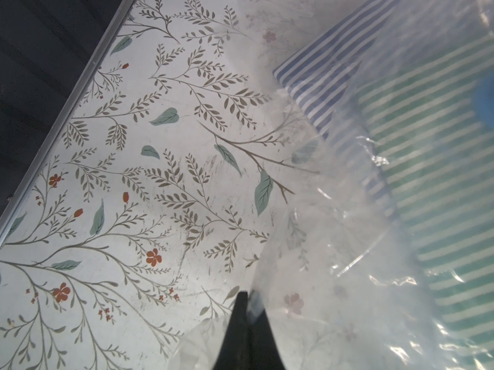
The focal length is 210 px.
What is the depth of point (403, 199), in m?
0.146
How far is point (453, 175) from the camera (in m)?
0.139
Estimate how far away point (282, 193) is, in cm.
19.3
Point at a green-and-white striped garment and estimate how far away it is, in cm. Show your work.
Pixel: (464, 175)
Opposite edges: (450, 51), (450, 335)
Span in pixels = 335 - 51 = 284 px
Actual span ≈ 18.5 cm
Depth = focal length · actual span / span in pixels = 210 · 18.5 / 284 = 13.7 cm
